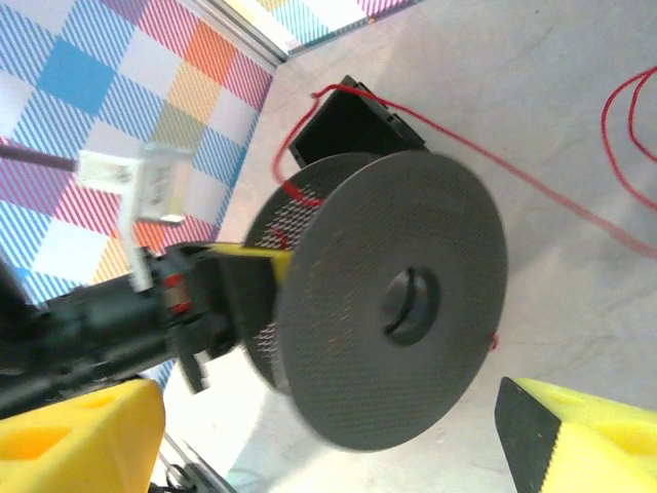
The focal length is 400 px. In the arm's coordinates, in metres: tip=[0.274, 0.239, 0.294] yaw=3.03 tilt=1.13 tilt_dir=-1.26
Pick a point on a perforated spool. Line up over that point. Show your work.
Perforated spool: at (414, 210)
Where the gripper would land: (599, 446)
Gap right in the picture ≈ -0.028 m
Gap up in the picture ≈ 0.122 m
Picture right, in the arm's axes = (cos(yaw), sin(yaw)) = (cos(3.03), sin(3.03)) = (-0.994, 0.111)
Picture up, in the arm's axes = (-sin(yaw), cos(yaw)) = (-0.111, -0.994)
Move = gap right · picture right + gap up · picture up = -0.028 · (-0.994, 0.111) + 0.122 · (-0.111, -0.994) = (0.014, -0.124) m
Target = tip + move = (0.274, 0.239) + (0.014, -0.124) = (0.288, 0.115) m
Length of the move = √(0.014² + (-0.124)²) = 0.125 m
Lined up to begin with (within 0.02 m)? 0.125 ≥ 0.02, so no
